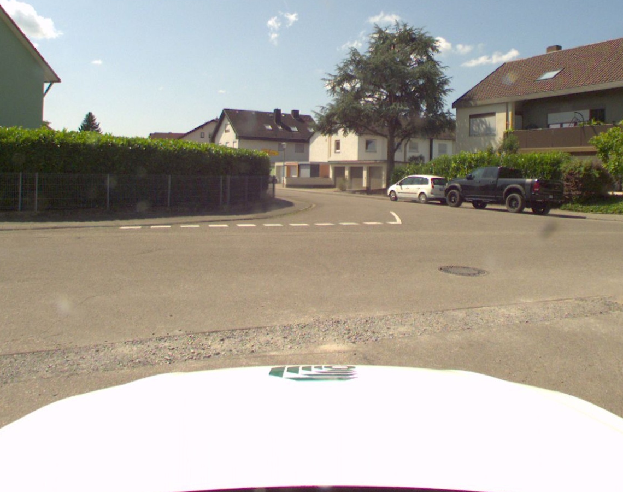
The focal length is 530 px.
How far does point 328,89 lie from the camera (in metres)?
41.7

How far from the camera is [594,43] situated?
1366 inches

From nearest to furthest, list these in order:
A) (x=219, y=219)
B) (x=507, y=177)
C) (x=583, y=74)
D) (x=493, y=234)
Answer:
(x=493, y=234) → (x=219, y=219) → (x=507, y=177) → (x=583, y=74)

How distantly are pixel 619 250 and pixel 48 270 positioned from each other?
10213mm

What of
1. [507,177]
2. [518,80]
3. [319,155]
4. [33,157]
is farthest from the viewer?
[319,155]

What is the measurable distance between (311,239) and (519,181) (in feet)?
49.6

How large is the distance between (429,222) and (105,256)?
34.2 feet

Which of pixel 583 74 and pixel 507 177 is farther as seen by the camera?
pixel 583 74

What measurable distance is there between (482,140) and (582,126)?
8.02 meters

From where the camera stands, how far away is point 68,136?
15615mm

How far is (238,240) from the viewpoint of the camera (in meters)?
10.7

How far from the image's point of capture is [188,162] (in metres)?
18.4

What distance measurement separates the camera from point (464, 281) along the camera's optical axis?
24.7 ft

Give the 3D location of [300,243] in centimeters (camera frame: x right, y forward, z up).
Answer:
(-22, 1035, 8)

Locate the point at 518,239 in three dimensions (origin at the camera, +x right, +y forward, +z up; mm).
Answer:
(4548, 11843, 183)

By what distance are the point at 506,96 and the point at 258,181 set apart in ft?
66.4

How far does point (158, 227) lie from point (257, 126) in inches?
2597

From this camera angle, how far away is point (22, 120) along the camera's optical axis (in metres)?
26.4

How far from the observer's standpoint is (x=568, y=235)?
12.9m

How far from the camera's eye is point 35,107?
2723cm

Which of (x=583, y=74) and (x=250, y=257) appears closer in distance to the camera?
(x=250, y=257)

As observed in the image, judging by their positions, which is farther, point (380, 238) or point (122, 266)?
point (380, 238)

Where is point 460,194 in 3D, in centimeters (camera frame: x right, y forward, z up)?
(731, 2607, 253)
